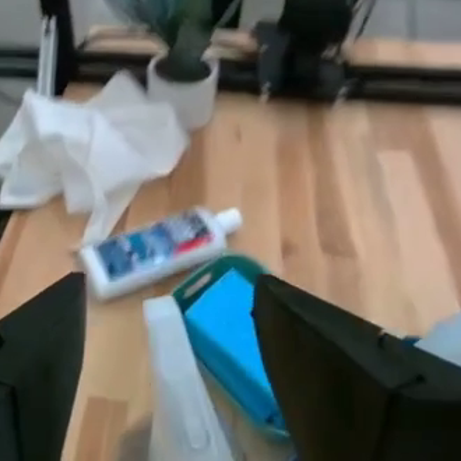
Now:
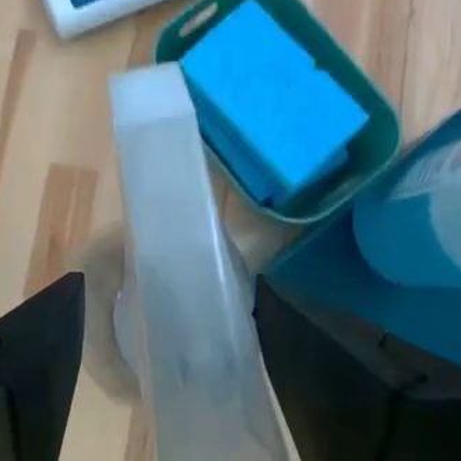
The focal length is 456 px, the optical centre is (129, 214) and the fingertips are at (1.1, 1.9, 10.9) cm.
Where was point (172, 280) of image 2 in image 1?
[180, 392]
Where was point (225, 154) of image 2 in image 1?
[226, 381]
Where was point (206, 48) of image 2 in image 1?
[203, 303]
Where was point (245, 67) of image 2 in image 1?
[233, 315]
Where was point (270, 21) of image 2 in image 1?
[247, 283]
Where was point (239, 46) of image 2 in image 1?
[227, 301]
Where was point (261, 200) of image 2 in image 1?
[263, 418]
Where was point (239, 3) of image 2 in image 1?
[225, 273]
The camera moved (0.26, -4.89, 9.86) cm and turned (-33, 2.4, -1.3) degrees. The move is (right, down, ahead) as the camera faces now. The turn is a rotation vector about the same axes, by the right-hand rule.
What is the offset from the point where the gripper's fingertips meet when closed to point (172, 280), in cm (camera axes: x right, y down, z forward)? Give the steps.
Same point in image 1: (180, 392)
Lens distortion: small
With the camera's turn undone = (180, 392) rotated by (33, -2.4, 1.3) degrees = (157, 120)
Shift in y = 120 - 280 = -160 px
Pixels from centre = 120 - 214 = -94 px
Depth = (focal length * move down - pixels from centre * move ahead) / shift = (456 * (-4.89) - (-94) * 9.86) / (-160) = (-2229.84 - (-926.84)) / (-160) = -1303 / (-160) = 8.1 cm
Right of the camera = (x - centre x) * depth / focal length = (172 - 129) * 8.1 / 456 = 0.8 cm
Down from the camera = (y - centre y) * depth / focal length = (280 - 214) * 8.1 / 456 = 1.2 cm
From the fingertips = (right, down, depth) - fingertips = (0.8, 1.2, 8.1) - (1.1, 1.9, 10.9) = (-0.3, -0.7, -2.8) cm
Between the fingers? maybe
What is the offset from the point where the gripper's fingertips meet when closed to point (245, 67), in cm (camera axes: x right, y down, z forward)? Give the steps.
Same point in image 1: (233, 315)
Lens distortion: small
With the camera's turn undone = (233, 315) rotated by (33, -2.4, 1.3) degrees = (217, 46)
Shift in x = 217 - 245 = -28 px
Pixels from centre = 217 - 129 = 88 px
Depth = (focal length * move right - pixels from centre * move ahead) / shift = (456 * 0.26 - 88 * 9.86) / (-28) = (118.56 - 867.68) / (-28) = -749.12 / (-28) = 26.8 cm
Right of the camera = (x - centre x) * depth / focal length = (245 - 129) * 26.8 / 456 = 6.8 cm
Down from the camera = (y - centre y) * depth / focal length = (67 - 214) * 26.8 / 456 = -8.6 cm
From the fingertips = (right, down, depth) - fingertips = (6.8, -8.6, 26.8) - (1.1, 1.9, 10.9) = (5.7, -10.5, 15.9) cm
Between the fingers? no
